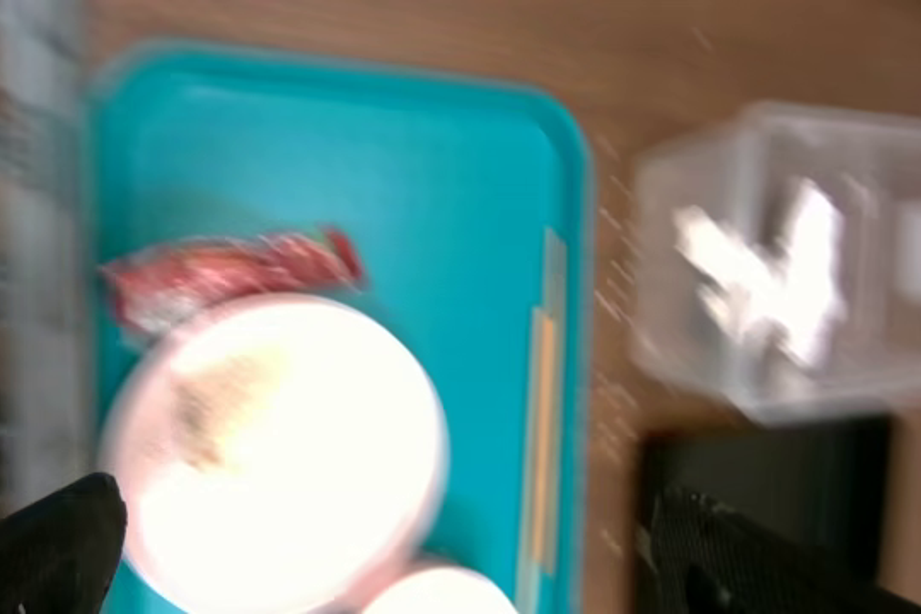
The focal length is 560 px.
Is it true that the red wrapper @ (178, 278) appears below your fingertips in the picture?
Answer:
No.
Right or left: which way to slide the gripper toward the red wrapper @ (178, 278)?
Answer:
I'd say left.
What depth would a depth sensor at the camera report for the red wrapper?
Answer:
It's 28.0 centimeters away.
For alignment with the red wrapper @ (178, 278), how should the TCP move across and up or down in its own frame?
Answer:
It's 10.7 centimeters left and 3.8 centimeters down in the gripper's frame.
